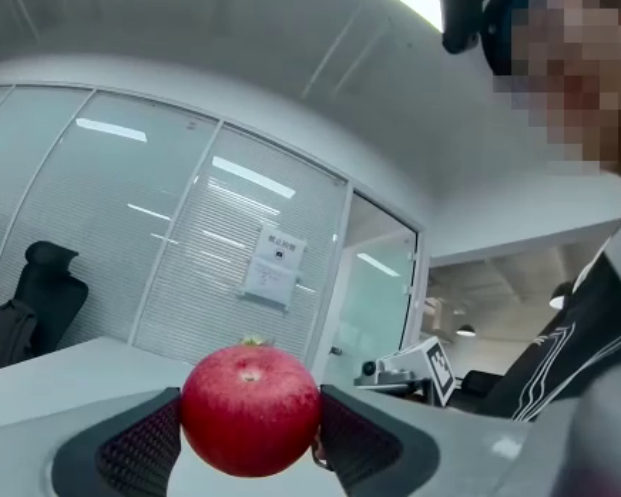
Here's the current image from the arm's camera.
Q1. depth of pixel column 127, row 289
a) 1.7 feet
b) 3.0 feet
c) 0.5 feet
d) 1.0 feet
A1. b)

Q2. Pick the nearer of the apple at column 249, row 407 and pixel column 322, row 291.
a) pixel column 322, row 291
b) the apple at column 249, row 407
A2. b)

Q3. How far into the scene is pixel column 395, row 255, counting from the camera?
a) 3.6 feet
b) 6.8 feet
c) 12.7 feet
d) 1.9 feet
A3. b)

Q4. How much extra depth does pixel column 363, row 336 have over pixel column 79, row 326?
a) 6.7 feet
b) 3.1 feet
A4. b)

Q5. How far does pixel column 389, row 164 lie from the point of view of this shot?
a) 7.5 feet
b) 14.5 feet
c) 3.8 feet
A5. a)

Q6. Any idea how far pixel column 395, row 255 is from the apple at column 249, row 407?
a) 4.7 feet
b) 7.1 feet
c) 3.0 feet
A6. b)

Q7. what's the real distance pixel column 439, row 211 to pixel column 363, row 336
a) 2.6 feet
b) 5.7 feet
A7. b)

